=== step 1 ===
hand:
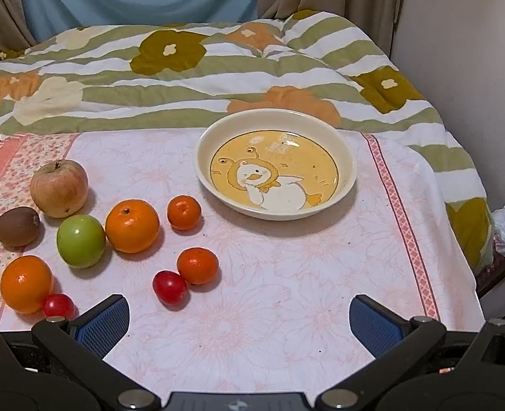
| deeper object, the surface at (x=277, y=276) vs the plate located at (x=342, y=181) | the plate located at (x=342, y=181) |
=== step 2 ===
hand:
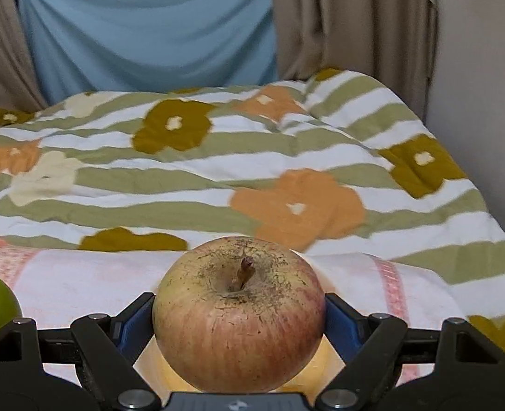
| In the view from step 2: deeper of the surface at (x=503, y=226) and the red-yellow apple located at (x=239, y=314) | the surface at (x=503, y=226) |
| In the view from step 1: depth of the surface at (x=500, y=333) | 71 millimeters |
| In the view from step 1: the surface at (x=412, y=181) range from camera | 435 millimeters |
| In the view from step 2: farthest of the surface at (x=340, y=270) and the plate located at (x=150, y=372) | the surface at (x=340, y=270) |
